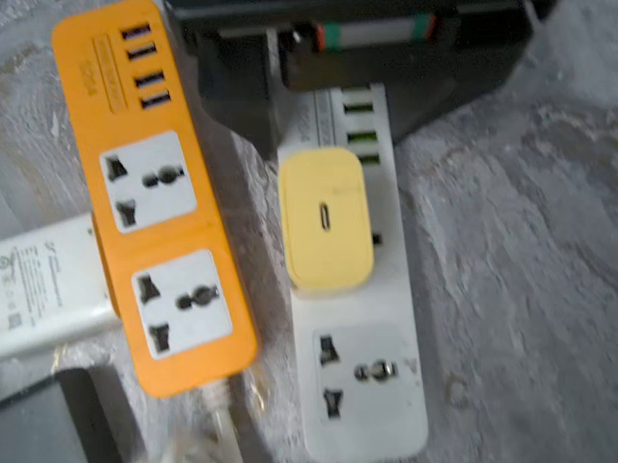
Q1. Find the real distance, not the image one, between the orange strip at column 155, row 189 and the yellow plug at column 326, row 224. (in cm)
A1. 8.3 cm

Q2. Can you tell if the yellow plug at column 326, row 224 is closer to the camera than the orange strip at column 155, row 189? (yes/no)
A2. Yes

Q3. What is the true 3D distance from point column 383, row 325 to point column 497, row 408 in cm?
A3. 7.3 cm

Q4. How far away does point column 383, row 325 sit from the point where this was shot in cm?
A4. 18.0 cm

